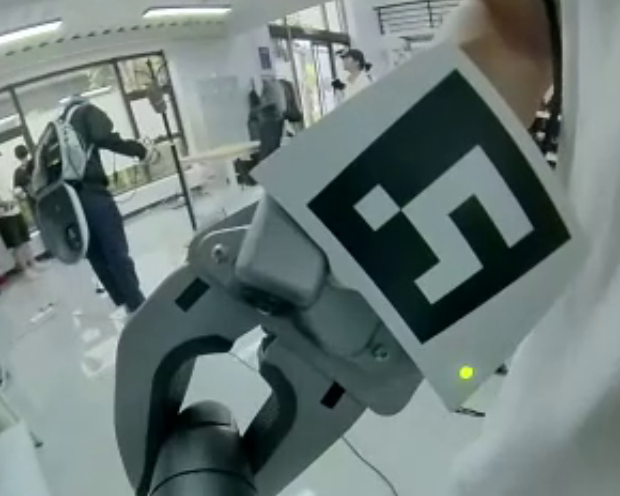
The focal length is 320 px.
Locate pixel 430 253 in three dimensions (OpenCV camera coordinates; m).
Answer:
(0.037, 0.000, 0.105)

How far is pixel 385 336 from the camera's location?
0.125 meters

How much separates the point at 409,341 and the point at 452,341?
14 millimetres

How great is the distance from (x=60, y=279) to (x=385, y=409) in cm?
377.5

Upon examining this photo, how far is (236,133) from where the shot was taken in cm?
604.7

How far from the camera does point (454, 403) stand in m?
0.112

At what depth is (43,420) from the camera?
1.110 meters

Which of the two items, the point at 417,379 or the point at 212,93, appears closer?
the point at 417,379

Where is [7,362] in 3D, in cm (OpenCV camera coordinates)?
(-210.8, 65.8, 153.1)

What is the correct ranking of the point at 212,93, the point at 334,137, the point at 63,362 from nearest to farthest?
1. the point at 334,137
2. the point at 63,362
3. the point at 212,93

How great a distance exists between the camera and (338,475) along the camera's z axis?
3.493 ft

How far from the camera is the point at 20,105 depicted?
3.429m

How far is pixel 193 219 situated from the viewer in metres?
3.205

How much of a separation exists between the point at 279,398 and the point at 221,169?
19.293 feet

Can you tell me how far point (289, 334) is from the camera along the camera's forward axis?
12.2 centimetres

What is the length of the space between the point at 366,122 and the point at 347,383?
0.092 m

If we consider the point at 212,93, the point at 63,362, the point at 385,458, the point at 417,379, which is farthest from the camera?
the point at 212,93

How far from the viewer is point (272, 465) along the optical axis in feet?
0.393

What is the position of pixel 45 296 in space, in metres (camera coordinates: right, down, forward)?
(-2.533, 0.295, 2.486)

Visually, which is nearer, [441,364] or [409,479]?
[441,364]

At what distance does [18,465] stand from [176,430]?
4.447ft

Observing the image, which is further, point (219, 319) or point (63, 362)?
point (63, 362)
